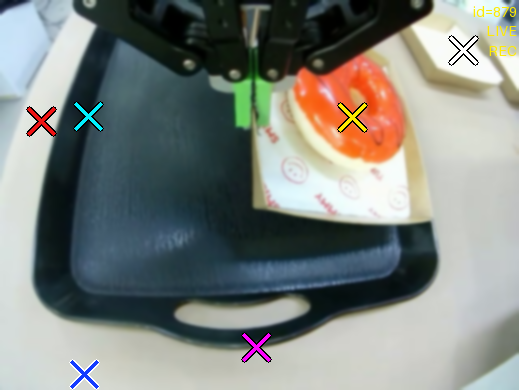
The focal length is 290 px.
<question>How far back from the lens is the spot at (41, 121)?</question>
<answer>0.229 m</answer>
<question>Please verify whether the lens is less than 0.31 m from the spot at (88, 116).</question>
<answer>Yes</answer>
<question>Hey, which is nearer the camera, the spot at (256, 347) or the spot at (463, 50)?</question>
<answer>The spot at (256, 347)</answer>
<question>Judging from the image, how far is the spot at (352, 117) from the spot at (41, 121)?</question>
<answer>0.278 m</answer>
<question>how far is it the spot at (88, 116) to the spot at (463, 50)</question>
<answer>0.464 m</answer>
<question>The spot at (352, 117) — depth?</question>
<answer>0.162 m</answer>
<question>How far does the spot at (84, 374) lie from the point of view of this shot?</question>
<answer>0.154 m</answer>
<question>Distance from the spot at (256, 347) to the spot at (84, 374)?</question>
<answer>0.133 m</answer>
